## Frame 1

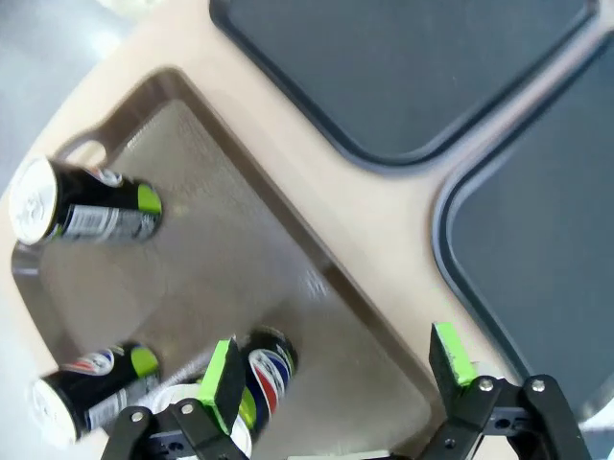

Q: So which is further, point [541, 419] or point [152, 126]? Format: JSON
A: {"answer": "point [152, 126]"}
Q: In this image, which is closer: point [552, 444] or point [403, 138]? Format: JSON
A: {"answer": "point [552, 444]"}
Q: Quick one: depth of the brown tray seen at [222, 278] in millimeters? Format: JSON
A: {"answer_mm": 256}
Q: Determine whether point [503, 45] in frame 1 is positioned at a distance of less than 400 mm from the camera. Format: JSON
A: {"answer": true}
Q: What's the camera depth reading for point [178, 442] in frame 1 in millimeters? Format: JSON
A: {"answer_mm": 86}
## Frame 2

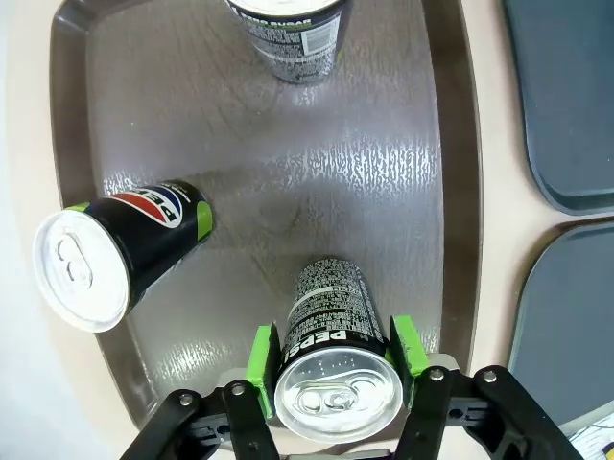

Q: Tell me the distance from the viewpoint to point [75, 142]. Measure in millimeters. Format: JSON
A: {"answer_mm": 203}
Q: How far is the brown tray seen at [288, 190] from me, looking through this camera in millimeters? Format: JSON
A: {"answer_mm": 223}
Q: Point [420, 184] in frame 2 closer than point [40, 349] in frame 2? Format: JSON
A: {"answer": true}
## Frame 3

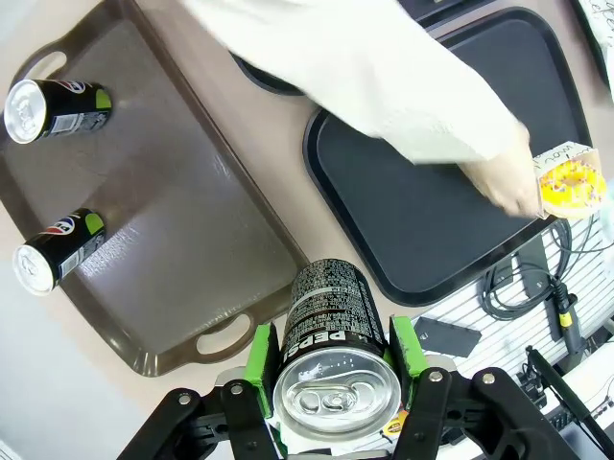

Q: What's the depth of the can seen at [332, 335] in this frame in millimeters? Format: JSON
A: {"answer_mm": 120}
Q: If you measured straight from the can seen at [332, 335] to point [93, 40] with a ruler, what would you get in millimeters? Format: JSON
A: {"answer_mm": 374}
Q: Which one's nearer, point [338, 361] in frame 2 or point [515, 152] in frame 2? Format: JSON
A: {"answer": "point [338, 361] in frame 2"}
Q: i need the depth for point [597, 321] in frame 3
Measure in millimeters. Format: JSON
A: {"answer_mm": 675}
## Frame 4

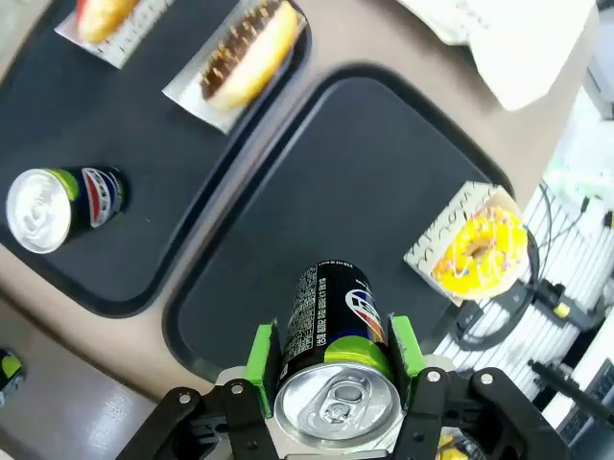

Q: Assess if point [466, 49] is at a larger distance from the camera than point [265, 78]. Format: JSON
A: {"answer": true}
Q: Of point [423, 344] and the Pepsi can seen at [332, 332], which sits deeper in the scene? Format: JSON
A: {"answer": "point [423, 344]"}
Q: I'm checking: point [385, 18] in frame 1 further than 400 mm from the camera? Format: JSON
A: {"answer": false}
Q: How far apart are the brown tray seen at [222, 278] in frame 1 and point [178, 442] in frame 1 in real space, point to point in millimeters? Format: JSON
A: {"answer_mm": 176}
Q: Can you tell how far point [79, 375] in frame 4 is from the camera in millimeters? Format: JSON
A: {"answer_mm": 298}
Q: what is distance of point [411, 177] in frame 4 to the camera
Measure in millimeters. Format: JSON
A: {"answer_mm": 313}
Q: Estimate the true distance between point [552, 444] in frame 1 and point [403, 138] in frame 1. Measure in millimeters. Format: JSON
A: {"answer_mm": 215}
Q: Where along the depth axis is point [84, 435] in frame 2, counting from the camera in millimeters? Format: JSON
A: {"answer_mm": 307}
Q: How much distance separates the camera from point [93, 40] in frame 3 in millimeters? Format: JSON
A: {"answer_mm": 265}
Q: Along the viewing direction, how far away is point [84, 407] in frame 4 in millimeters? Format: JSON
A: {"answer_mm": 308}
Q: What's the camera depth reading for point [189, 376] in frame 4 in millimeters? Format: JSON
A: {"answer_mm": 322}
